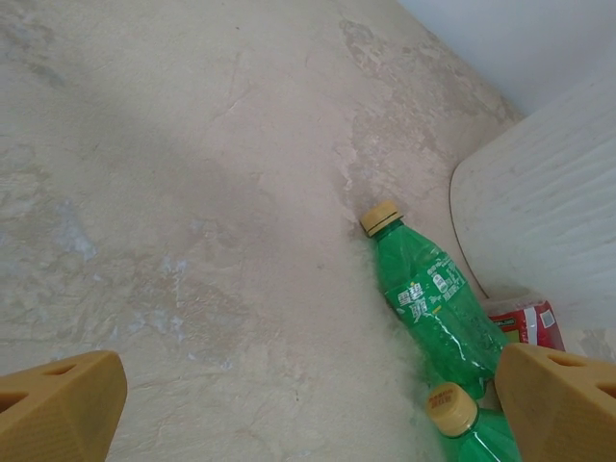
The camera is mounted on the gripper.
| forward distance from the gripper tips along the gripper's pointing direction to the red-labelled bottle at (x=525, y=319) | 0.170 m |
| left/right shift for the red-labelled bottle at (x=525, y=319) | 0.177 m to the right |
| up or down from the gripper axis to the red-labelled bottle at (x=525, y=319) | down |
